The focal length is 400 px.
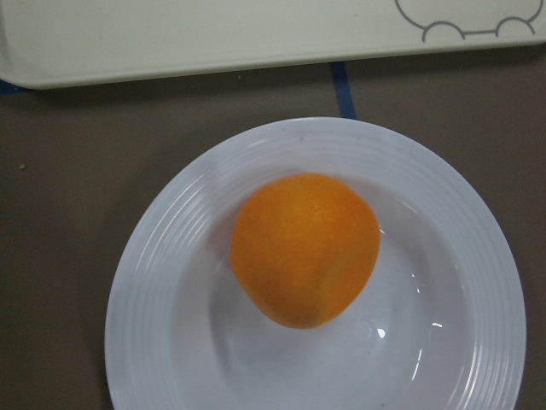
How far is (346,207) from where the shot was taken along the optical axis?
0.187 meters

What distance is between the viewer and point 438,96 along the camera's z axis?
0.855 feet

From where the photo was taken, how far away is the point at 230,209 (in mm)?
205

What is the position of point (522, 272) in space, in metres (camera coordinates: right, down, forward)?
(0.164, 0.043, 0.260)

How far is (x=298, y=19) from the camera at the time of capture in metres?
0.247

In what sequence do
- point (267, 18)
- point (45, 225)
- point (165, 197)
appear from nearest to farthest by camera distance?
1. point (165, 197)
2. point (45, 225)
3. point (267, 18)

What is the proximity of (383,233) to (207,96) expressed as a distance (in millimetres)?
131

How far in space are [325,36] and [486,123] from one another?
122 mm

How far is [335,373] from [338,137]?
0.435ft

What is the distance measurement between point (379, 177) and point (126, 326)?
150mm

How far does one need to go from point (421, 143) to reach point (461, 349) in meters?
0.126

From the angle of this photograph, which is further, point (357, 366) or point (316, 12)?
point (316, 12)

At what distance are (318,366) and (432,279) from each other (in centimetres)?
8.2

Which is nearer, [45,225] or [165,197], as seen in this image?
[165,197]

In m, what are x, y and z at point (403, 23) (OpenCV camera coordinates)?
(0.085, -0.119, 0.258)

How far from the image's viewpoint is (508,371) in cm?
21.4

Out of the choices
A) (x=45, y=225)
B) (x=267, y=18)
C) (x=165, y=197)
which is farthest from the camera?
(x=267, y=18)

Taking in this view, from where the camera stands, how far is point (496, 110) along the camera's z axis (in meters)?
0.267

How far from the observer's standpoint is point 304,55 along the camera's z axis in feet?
0.790

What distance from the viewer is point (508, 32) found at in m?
0.270

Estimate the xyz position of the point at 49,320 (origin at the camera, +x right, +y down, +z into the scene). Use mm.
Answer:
(-120, 61, 212)

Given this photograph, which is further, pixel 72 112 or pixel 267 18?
pixel 267 18

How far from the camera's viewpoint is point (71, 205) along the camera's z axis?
0.719 ft
